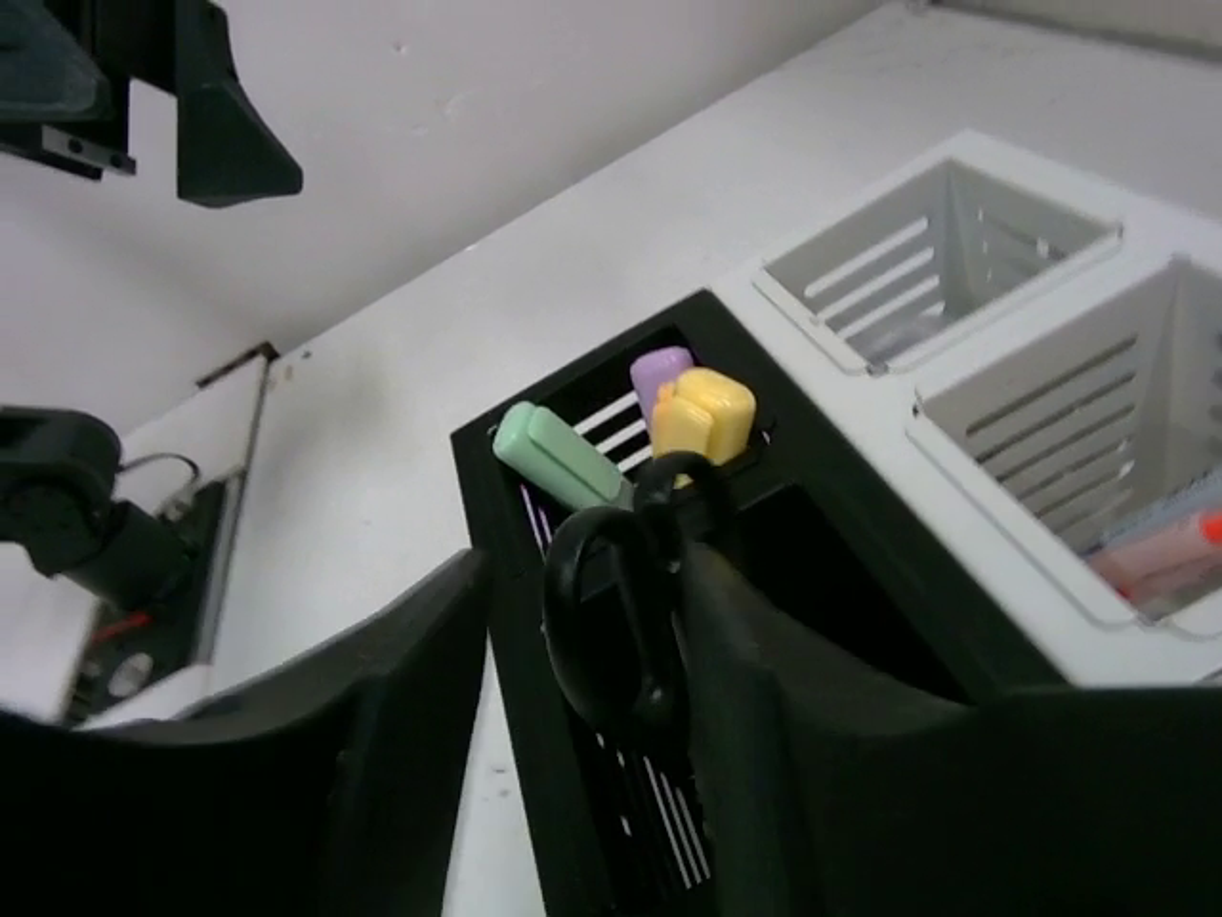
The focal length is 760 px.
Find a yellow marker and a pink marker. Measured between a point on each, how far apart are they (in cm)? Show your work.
Yellow marker: pixel (707, 409), depth: about 19.8 cm
Pink marker: pixel (1190, 539), depth: about 16.0 cm
Difference in the image plane: about 10.4 cm
Depth difference = 19.8 - 16.0 = 3.8 cm
Straight-line distance = sqrt(difference in the image plane^2 + depth difference^2) = sqrt(10.4^2 + 3.8^2) = 11.1 cm
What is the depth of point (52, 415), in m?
0.475
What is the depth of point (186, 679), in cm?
45.7
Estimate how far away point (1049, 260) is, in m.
0.233
